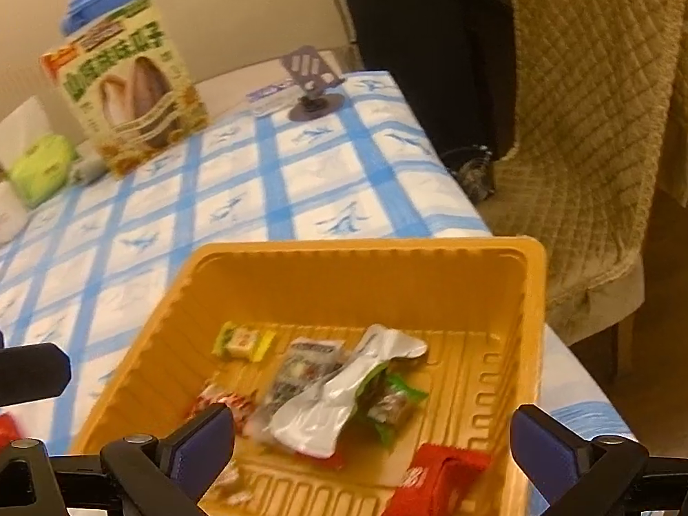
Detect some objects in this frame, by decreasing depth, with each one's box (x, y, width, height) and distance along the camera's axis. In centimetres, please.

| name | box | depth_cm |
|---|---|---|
| yellow candy packet | [212, 322, 63, 40] | 39.8 |
| green candy packet | [358, 371, 71, 77] | 32.0 |

